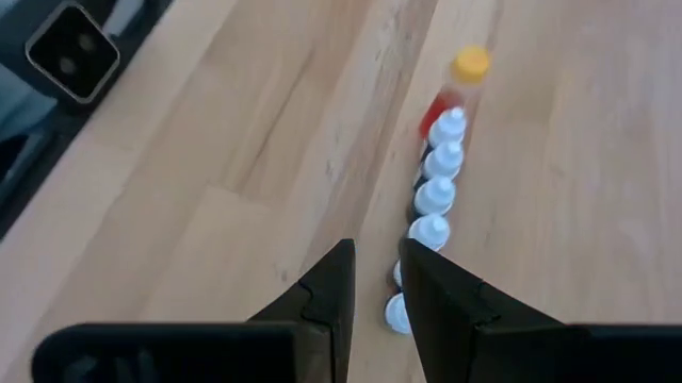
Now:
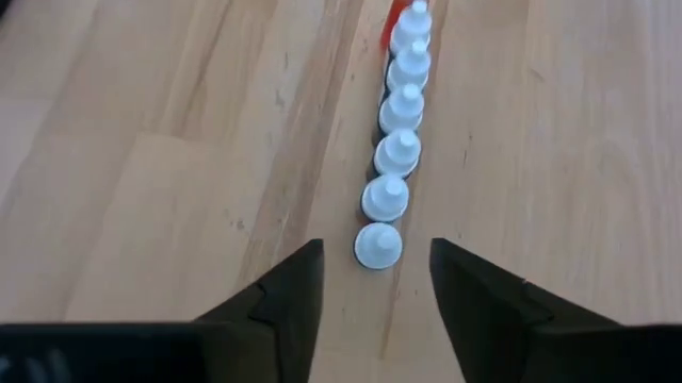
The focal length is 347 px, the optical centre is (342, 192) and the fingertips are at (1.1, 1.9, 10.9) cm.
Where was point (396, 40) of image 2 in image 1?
[435, 136]
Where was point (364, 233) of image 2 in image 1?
[395, 301]
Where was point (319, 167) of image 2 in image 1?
[358, 233]
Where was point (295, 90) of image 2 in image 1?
[344, 162]
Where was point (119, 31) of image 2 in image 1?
[204, 99]
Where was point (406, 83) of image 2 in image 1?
[442, 175]
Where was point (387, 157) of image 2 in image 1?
[419, 235]
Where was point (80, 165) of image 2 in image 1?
[157, 209]
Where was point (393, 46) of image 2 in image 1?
[431, 139]
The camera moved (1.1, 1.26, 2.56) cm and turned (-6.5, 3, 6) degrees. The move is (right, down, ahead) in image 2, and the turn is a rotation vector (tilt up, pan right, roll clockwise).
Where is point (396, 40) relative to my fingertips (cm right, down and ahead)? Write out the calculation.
Match in image 1: (435, 136)
Lens distortion: small
With the camera's turn undone = (435, 136) rotated by (6.5, -3, -6) degrees = (409, 87)
Shift in y = 87 - 40 = 47 px
Pixels from centre = 87 - 192 = -105 px
Depth = (focal length × move down - pixels from centre × move ahead) / shift = (347 × 1.26 - (-105) × 2.56) / 47 = (437.22 - (-268.8)) / 47 = 706.02 / 47 = 15.0 cm
Right of the camera = (x - centre x) × depth / focal length = (396 - 342) × 15.0 / 347 = 2.3 cm
Down from the camera = (y - centre y) × depth / focal length = (40 - 192) × 15.0 / 347 = -6.6 cm
From the fingertips = (right, down, depth) - fingertips = (2.3, -6.6, 15.0) - (1.1, 1.9, 10.9) = (1.2, -8.5, 4.1) cm
Between the fingers? no
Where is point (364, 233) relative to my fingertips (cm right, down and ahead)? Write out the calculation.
Match in image 1: (395, 301)
Lens distortion: small
With the camera's turn undone = (395, 301) rotated by (6.5, -3, -6) degrees = (384, 254)
Shift in y = 254 - 233 = 21 px
Pixels from centre = 254 - 192 = 62 px
Depth = (focal length × move down - pixels from centre × move ahead) / shift = (347 × 1.26 - 62 × 2.56) / 21 = (437.22 - 158.72) / 21 = 278.5 / 21 = 13.3 cm
Right of the camera = (x - centre x) × depth / focal length = (364 - 342) × 13.3 / 347 = 0.8 cm
Down from the camera = (y - centre y) × depth / focal length = (233 - 192) × 13.3 / 347 = 1.6 cm
From the fingertips = (right, down, depth) - fingertips = (0.8, 1.6, 13.3) - (1.1, 1.9, 10.9) = (-0.3, -0.3, 2.4) cm
Between the fingers? no
